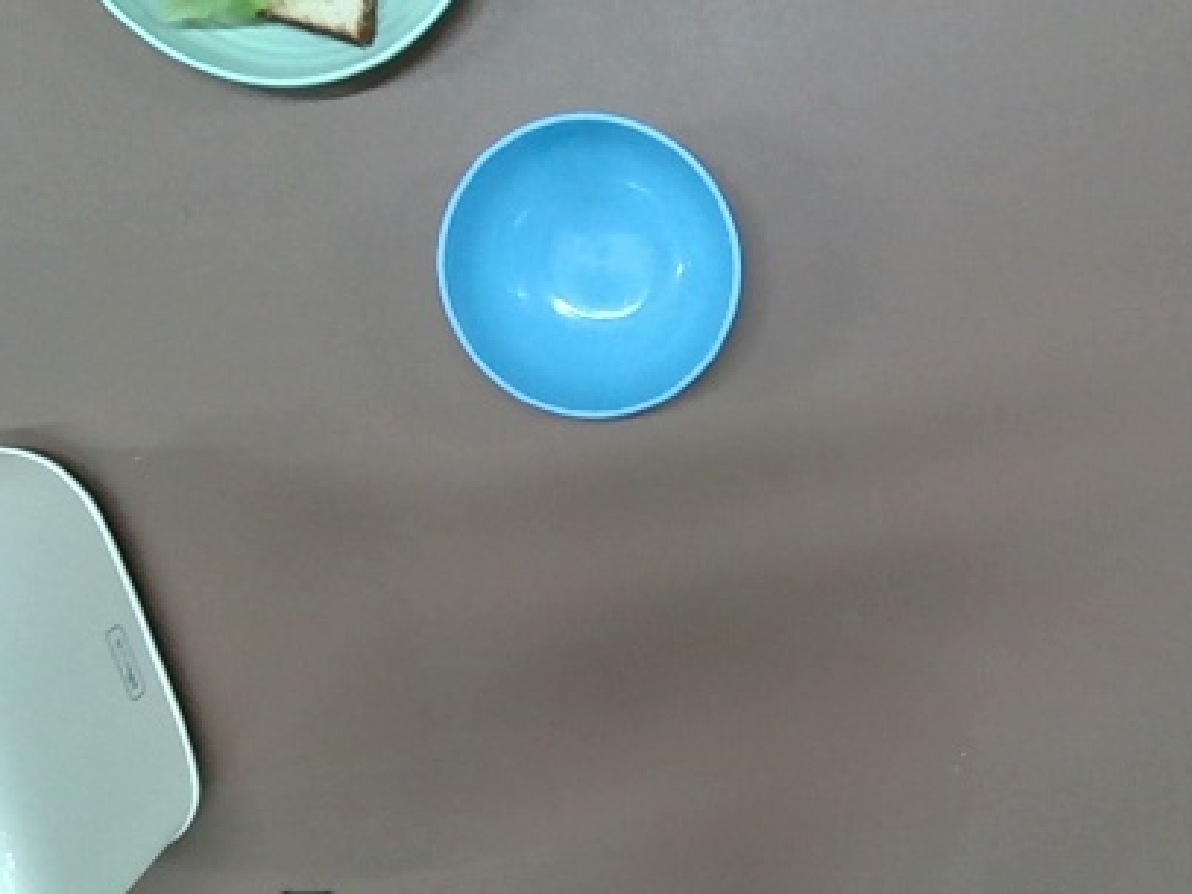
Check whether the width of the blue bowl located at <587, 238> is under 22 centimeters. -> Yes
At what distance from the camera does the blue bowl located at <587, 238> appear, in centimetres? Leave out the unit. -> 54.5
